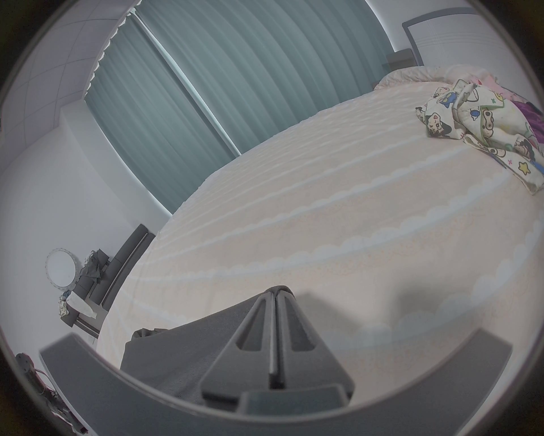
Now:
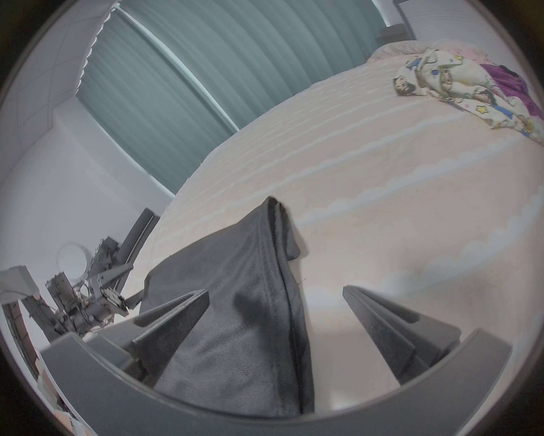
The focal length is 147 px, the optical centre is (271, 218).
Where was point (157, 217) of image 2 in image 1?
[152, 235]
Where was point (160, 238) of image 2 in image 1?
[145, 274]
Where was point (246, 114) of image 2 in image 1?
[249, 139]
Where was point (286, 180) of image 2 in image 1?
[294, 259]
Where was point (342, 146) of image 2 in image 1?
[375, 216]
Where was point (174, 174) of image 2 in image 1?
[173, 193]
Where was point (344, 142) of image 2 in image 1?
[376, 208]
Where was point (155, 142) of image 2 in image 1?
[157, 158]
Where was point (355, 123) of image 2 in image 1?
[387, 176]
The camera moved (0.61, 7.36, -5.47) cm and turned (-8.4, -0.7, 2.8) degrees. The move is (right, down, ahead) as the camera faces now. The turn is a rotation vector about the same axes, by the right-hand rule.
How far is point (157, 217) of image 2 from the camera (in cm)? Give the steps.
Same point in image 1: (152, 235)
Lens distortion: too large to triangulate
Depth ≈ 179.3 cm
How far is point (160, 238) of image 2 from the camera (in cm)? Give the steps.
Same point in image 1: (145, 274)
Lens distortion: too large to triangulate
Depth ≈ 46.2 cm
